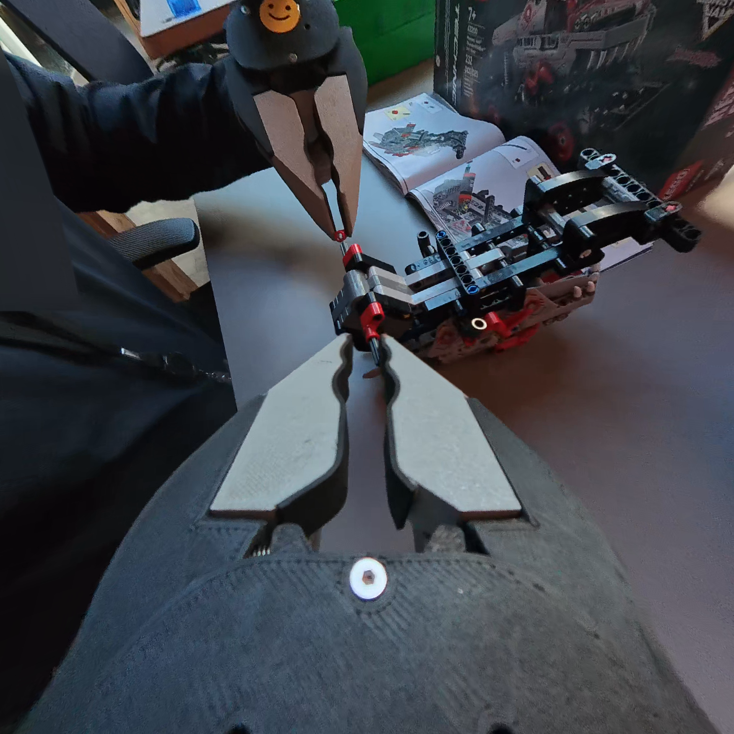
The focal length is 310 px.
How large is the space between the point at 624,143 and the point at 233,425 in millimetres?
347

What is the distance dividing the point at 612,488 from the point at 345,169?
10.04 inches

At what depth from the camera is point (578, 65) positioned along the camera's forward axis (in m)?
0.246

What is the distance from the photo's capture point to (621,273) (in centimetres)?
24.1

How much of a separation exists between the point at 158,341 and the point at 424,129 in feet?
1.304

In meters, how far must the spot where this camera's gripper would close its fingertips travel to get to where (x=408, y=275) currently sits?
0.062

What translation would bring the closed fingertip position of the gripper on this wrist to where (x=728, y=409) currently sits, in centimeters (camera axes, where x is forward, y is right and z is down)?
(3.0, 21.5, 3.9)

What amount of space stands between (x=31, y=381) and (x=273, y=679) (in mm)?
247

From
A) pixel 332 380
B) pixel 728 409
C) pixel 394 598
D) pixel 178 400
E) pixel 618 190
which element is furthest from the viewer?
pixel 178 400

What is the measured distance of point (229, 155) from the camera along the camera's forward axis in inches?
12.03

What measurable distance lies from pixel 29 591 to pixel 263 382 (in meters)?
0.183

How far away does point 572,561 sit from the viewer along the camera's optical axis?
5.6 cm

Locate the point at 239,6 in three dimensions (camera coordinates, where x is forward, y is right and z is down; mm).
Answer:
(200, -83, -234)

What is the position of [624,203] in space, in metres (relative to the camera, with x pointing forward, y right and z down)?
(0.148, 0.123, -0.078)

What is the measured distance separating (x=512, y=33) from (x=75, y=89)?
42.7 cm

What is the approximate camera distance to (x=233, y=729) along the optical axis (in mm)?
36

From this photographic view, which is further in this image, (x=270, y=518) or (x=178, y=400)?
(x=178, y=400)

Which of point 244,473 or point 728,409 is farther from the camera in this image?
point 728,409

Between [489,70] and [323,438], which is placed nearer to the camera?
[323,438]

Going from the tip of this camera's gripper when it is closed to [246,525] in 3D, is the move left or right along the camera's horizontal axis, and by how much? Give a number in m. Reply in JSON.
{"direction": "left", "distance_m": 0.024}

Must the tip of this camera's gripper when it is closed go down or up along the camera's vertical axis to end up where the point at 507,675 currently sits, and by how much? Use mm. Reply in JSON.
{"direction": "down", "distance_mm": 54}

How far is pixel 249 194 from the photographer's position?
410mm

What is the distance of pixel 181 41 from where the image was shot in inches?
24.94

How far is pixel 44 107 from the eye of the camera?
0.288m

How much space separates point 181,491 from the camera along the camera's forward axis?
0.220ft

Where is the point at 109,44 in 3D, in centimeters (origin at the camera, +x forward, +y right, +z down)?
(102.3, -85.4, -107.0)

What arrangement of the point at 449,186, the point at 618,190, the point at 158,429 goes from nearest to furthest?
the point at 618,190 → the point at 158,429 → the point at 449,186
